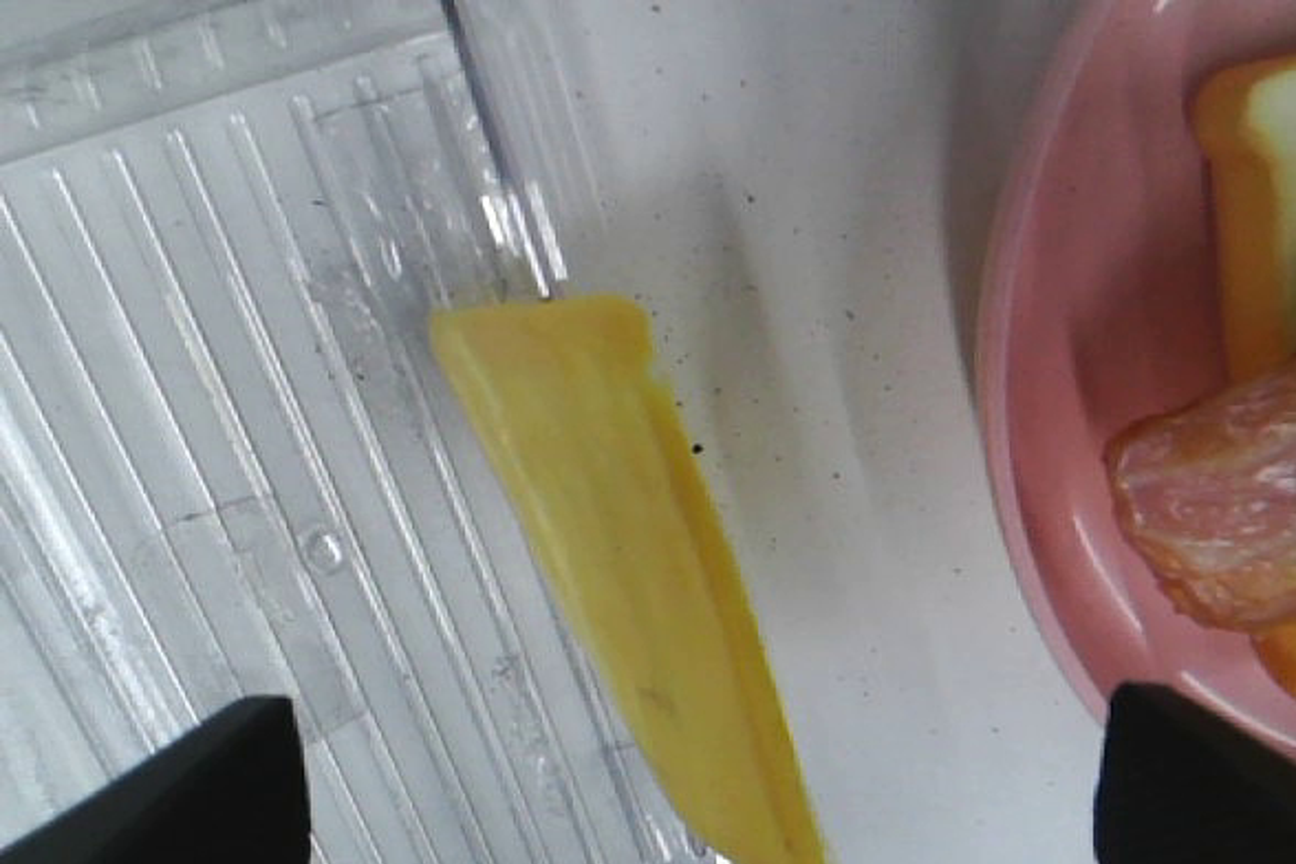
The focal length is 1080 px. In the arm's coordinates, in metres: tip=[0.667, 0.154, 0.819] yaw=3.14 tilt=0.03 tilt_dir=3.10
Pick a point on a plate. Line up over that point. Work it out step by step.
Plate: at (1059, 554)
Where the gripper would land: (693, 668)
Offset right in the picture ≈ 0.066 m
Offset up in the picture ≈ -0.006 m (measured parallel to the ground, though from here the point appears above the landing spot)
Picture right, in the arm's axes = (cos(yaw), sin(yaw)) = (cos(3.14), sin(3.14)) = (-1.000, 0.002)
Picture up, in the arm's axes = (-sin(yaw), cos(yaw)) = (-0.002, -1.000)
Move = offset right × picture right + offset up × picture up = 0.066 × (-1.000, 0.002) + (-0.006) × (-0.002, -1.000) = (-0.066, 0.006) m
Goal = tip + move = (0.667, 0.154) + (-0.066, 0.006) = (0.601, 0.160) m
Length of the move = √((-0.066)² + 0.006²) = 0.066 m
Lined up before moving (within 0.02 m)? 0.066 ≥ 0.02, so no
